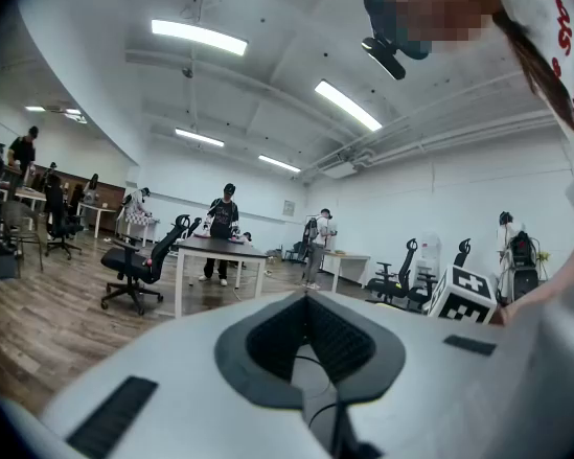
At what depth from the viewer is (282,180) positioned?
5.493 metres

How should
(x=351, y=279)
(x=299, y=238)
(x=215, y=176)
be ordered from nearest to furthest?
(x=351, y=279) → (x=215, y=176) → (x=299, y=238)

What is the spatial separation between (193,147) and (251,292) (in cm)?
433.7

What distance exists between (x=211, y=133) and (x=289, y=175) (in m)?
2.889

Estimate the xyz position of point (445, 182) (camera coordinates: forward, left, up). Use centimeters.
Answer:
(190.4, -277.8, 78.0)

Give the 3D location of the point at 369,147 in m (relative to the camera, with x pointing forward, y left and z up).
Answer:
(3.150, -1.950, 1.937)

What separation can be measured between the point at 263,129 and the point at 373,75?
271.7 centimetres

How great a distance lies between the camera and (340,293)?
2.777m

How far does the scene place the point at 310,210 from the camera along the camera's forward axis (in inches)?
220.49

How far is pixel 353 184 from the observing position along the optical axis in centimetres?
390.5

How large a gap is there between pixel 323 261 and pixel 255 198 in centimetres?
299.1

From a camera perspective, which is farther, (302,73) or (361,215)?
(361,215)

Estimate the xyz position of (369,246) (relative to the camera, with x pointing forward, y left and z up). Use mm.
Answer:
(3279, -1854, -404)

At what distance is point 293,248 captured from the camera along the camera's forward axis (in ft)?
19.153

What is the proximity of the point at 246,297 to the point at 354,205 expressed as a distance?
3263 millimetres

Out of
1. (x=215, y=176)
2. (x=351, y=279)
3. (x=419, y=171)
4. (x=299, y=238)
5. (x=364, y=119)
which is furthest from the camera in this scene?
(x=299, y=238)

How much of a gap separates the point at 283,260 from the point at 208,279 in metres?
3.223

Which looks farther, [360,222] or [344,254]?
[360,222]

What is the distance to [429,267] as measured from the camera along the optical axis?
1.924 m

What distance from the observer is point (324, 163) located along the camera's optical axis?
3981mm

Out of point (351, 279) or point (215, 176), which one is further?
point (215, 176)

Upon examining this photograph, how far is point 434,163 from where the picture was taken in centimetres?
207.9

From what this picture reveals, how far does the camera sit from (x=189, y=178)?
4296mm
